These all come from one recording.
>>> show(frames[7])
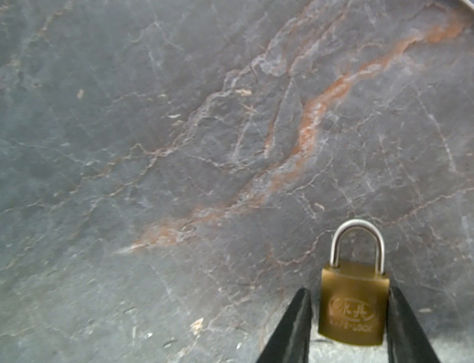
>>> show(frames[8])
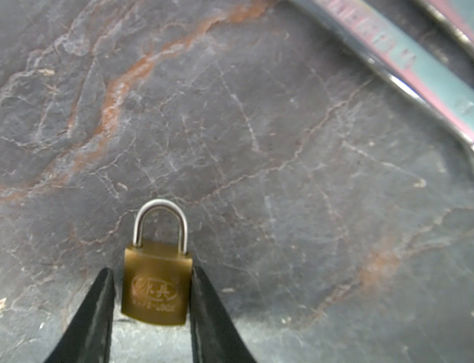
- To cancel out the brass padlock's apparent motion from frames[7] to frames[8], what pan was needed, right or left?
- Left.
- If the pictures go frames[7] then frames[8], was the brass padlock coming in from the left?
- No.
